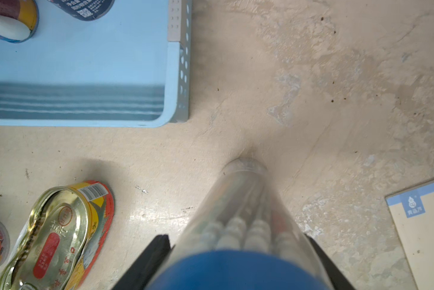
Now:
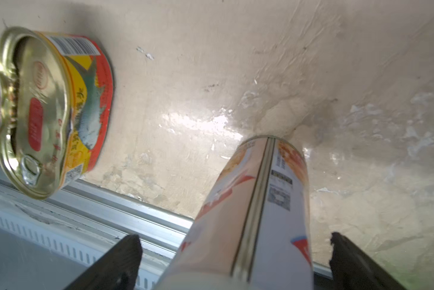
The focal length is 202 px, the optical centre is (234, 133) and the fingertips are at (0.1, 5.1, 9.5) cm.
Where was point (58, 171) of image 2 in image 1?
out of view
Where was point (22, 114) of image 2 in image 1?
[35, 247]
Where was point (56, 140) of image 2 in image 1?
[63, 265]
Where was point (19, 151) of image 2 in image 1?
[18, 282]
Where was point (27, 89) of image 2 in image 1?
[48, 226]
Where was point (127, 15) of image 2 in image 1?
[131, 166]
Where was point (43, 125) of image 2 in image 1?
[54, 254]
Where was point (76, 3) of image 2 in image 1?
[94, 159]
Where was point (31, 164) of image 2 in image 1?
out of view
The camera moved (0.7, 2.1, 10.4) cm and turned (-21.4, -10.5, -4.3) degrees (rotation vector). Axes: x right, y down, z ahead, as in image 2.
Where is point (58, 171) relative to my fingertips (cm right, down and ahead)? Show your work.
Match in image 1: out of view, so can't triangulate
Depth ≈ 17.4 cm
Right of the camera ≈ -15.2 cm
Down from the camera ≈ 3.0 cm
From the fingertips = (right, down, depth) - fingertips = (-15.2, 3.0, 17.4) - (0.1, 5.1, 9.5) = (-15.3, -2.1, 7.9) cm
Would the fingertips close on that exact spot? no
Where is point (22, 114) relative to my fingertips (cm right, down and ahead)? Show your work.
Match in image 1: (35, 247)
Lens distortion: small
Without the rotation = (35, 247) rotated by (21.4, 10.5, 4.3) degrees = (109, 143)
Parallax in x = 109 - 22 = 87 px
Pixels from centre = 109 - 234 = -125 px
Depth = (focal length × move right - pixels from centre × move ahead) / parallax = (202 × 0.7 - (-125) × 10.4) / 87 = (141.4 - (-1300)) / 87 = 1441.4 / 87 = 16.6 cm
Right of the camera ≈ -17.5 cm
Down from the camera ≈ -1.4 cm
From the fingertips = (right, down, depth) - fingertips = (-17.5, -1.4, 16.6) - (0.1, 5.1, 9.5) = (-17.6, -6.5, 7.1) cm
Would the fingertips close on that exact spot? no
